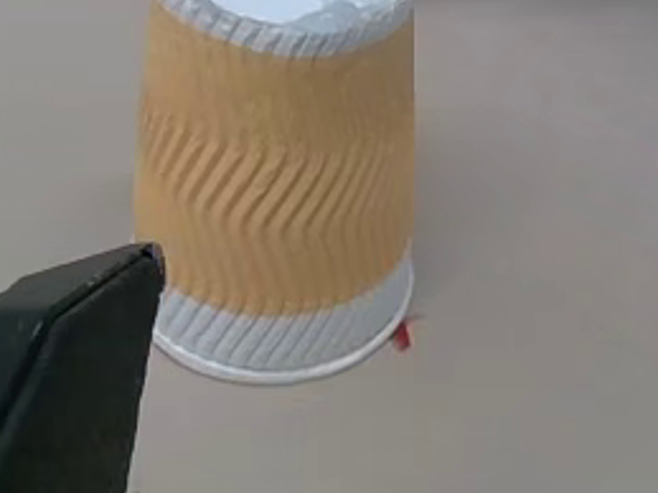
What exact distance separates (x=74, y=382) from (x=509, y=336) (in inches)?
6.77

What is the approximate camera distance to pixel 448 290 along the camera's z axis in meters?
0.250

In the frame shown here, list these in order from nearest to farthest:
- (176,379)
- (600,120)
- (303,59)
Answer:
1. (303,59)
2. (176,379)
3. (600,120)

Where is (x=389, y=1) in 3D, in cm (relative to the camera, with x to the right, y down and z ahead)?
(1.2, -4.6, 18.9)

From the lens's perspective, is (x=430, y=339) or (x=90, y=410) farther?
(x=430, y=339)

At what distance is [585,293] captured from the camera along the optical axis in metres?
0.251

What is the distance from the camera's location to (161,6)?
0.191 metres

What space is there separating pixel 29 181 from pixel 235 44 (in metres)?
0.106

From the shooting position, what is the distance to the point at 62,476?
0.077 meters

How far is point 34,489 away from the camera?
0.072 m

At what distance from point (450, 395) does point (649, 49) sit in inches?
6.62

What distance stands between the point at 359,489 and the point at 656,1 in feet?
0.767

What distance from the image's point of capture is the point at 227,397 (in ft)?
0.731

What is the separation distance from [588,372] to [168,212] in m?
0.102

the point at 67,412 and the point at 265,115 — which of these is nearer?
the point at 67,412

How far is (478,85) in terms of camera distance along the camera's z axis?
0.311 metres

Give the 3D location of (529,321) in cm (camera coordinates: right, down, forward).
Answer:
(4.9, 1.8, 24.3)

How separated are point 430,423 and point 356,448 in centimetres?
1.7

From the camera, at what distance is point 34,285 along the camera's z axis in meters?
0.088

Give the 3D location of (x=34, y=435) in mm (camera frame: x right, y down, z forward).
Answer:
(-20, 13, 72)

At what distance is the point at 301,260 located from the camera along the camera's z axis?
20.9cm

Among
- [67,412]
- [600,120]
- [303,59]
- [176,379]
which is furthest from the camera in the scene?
[600,120]

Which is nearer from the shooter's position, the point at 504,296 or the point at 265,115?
the point at 265,115
